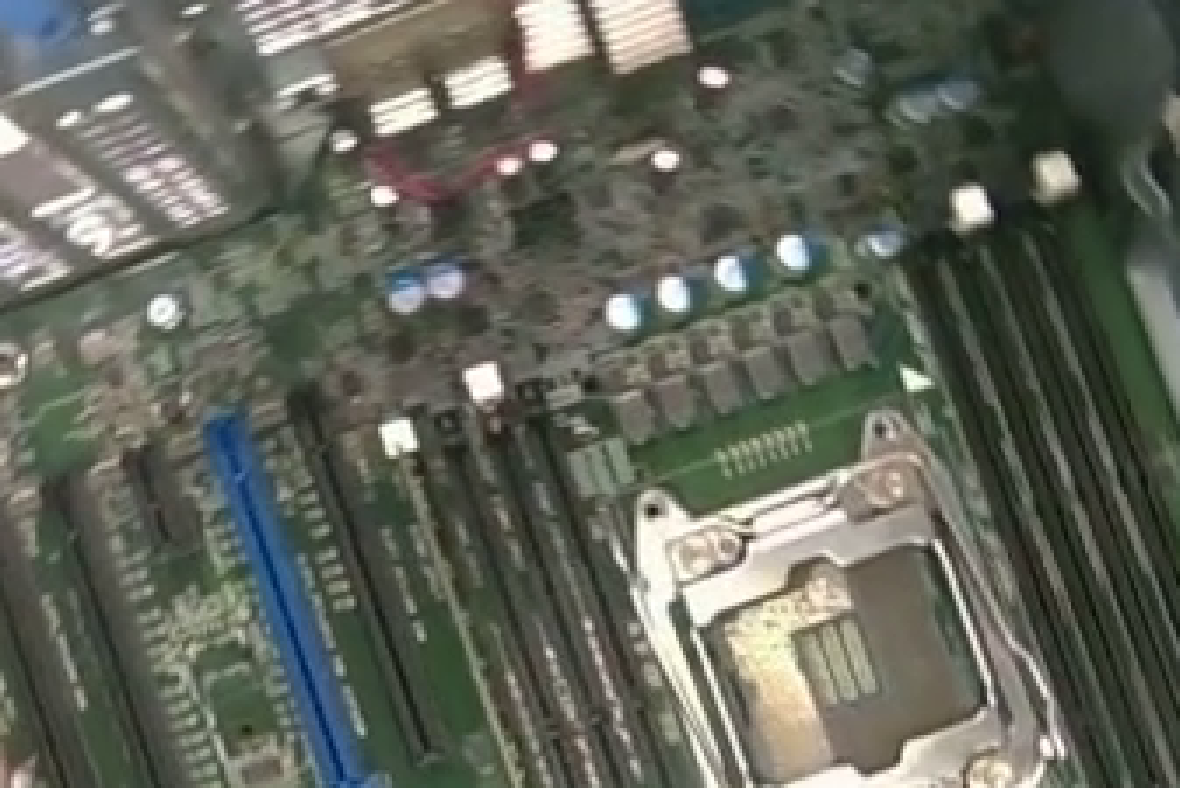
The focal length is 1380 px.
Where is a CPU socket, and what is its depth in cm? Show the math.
Location: (859, 688)
Opposite edges: (687, 715), (1002, 608)
Size in pixels = sqrt((1002 - 687)**2 + (715 - 608)**2) = 333 px
Real size ~ 7.6 cm
Depth = focal length * real size / size in pixels = 1380 * 7.6 / 333 = 31.5 cm
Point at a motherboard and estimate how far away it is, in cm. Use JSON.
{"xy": [642, 565], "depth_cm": 31.8}
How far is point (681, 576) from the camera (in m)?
0.313
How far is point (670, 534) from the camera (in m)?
0.318
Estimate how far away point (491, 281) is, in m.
0.323
